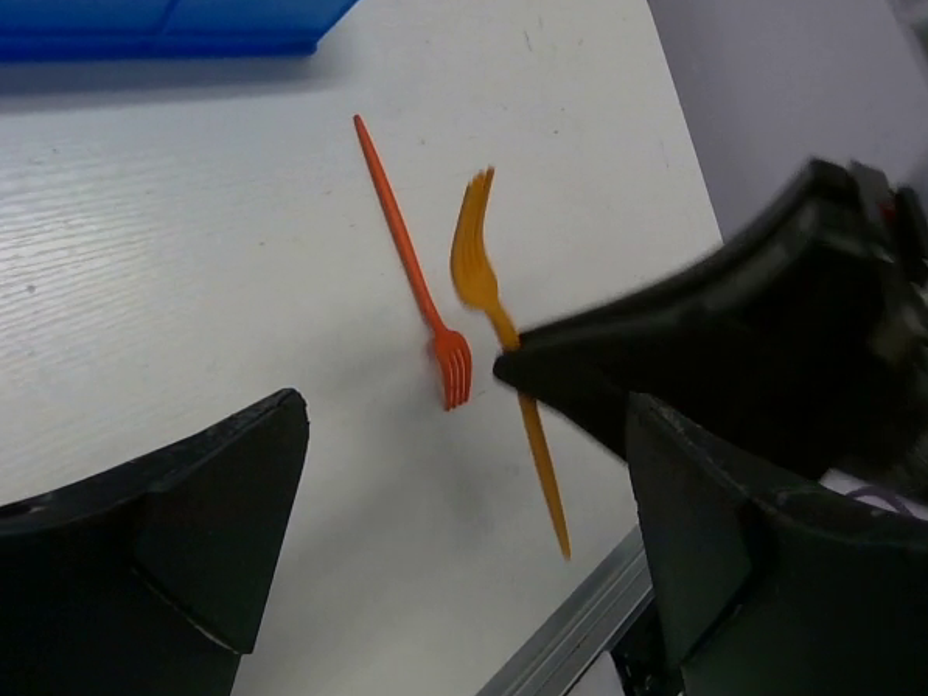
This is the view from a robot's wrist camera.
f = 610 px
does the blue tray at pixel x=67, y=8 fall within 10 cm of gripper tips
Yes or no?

No

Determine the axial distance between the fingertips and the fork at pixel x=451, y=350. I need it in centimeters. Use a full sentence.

Looking down the gripper's axis, the fingertips are behind the fork at pixel x=451, y=350 by 13.7 cm.

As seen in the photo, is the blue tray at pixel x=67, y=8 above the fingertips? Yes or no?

Yes.

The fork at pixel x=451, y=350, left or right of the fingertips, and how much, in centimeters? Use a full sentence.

The left/right displacement of the fork at pixel x=451, y=350 relative to the tool tip is 1.5 cm to the left.

